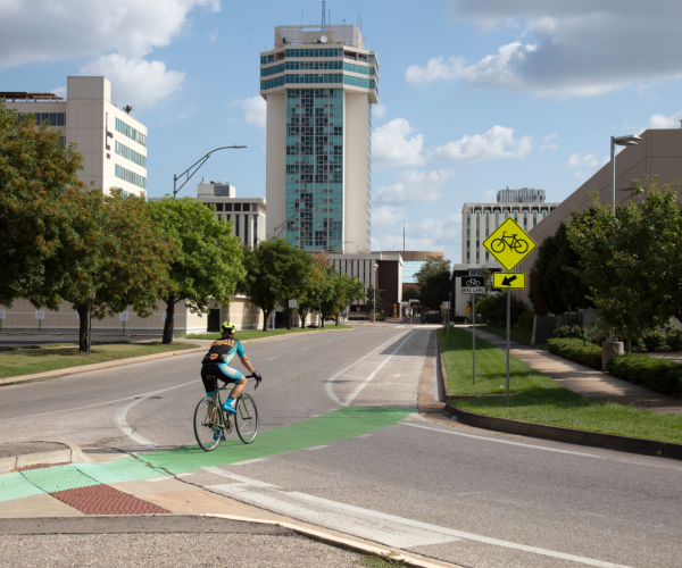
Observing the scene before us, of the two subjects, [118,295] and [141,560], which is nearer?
[141,560]

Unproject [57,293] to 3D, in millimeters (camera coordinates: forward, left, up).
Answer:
(22453, 9872, -336)

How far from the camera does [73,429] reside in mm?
10602

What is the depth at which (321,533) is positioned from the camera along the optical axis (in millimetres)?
5109

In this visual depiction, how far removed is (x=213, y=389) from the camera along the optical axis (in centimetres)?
898

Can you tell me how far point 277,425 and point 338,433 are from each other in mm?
1364

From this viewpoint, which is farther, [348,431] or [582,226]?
[582,226]

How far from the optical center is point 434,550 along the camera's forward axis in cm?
492

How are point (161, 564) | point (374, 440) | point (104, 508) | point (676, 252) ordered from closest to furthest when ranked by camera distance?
point (161, 564)
point (104, 508)
point (374, 440)
point (676, 252)

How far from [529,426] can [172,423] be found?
243 inches

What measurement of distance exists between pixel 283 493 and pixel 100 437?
4480mm

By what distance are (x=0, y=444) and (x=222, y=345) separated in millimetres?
3092

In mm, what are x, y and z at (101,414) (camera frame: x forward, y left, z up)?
(12508, 4640, -2524)

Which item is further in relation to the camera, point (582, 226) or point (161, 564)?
point (582, 226)

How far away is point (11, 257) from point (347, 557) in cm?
1778

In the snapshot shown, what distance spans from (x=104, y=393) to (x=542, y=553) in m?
13.5

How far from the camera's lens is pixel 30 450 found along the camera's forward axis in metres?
7.85

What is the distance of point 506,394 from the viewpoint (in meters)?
13.5

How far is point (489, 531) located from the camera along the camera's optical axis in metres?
5.45

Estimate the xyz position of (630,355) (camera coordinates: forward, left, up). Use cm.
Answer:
(1870, -839, -206)

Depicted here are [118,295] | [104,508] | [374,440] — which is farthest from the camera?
[118,295]

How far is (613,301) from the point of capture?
52.0 ft

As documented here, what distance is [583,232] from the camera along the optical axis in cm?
1864
